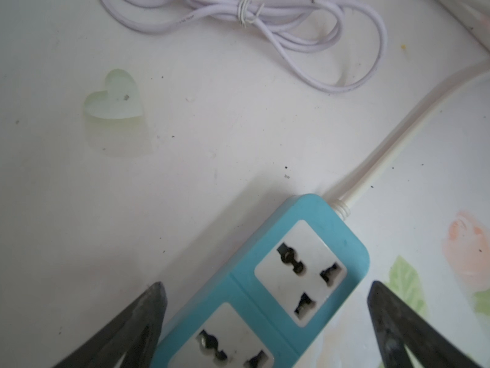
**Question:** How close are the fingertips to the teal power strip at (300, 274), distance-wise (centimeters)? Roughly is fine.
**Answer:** 2 centimeters

